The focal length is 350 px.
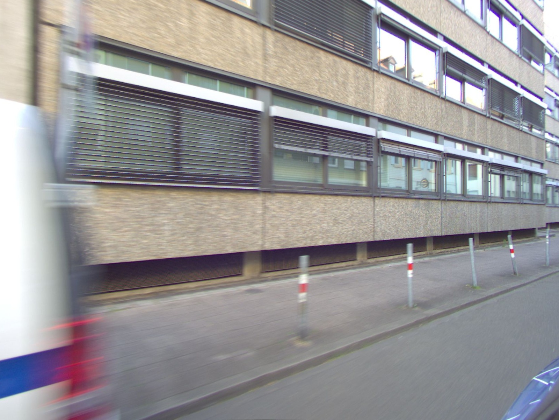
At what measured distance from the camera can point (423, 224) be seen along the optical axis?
10149 mm

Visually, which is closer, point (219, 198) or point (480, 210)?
point (219, 198)

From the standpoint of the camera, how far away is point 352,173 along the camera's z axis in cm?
853

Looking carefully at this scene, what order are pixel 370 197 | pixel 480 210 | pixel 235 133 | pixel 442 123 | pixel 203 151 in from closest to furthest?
pixel 203 151
pixel 235 133
pixel 370 197
pixel 442 123
pixel 480 210

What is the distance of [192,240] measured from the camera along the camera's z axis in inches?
222

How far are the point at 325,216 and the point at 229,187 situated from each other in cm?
248

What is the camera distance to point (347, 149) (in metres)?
8.26

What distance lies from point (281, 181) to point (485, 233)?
34.6 feet

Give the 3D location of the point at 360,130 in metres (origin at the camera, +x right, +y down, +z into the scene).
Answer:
(1.90, -1.80, 8.27)

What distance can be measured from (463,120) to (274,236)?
8.65 meters

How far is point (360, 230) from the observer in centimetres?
836

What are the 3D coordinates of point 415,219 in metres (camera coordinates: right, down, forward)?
(3.79, 0.27, 9.88)

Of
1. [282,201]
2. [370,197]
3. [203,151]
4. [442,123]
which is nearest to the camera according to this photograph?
[203,151]

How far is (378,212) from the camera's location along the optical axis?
8.78 meters

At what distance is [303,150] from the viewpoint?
285 inches

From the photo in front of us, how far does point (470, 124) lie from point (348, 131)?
6.45m

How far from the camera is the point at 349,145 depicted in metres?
8.28

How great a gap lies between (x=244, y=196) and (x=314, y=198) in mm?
1782

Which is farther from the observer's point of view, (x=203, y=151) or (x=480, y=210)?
(x=480, y=210)

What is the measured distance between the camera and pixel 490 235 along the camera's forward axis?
13.9m

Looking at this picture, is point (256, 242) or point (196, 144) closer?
point (196, 144)

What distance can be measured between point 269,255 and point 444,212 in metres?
6.54

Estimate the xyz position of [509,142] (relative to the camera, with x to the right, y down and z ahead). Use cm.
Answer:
(922, -260, 1429)
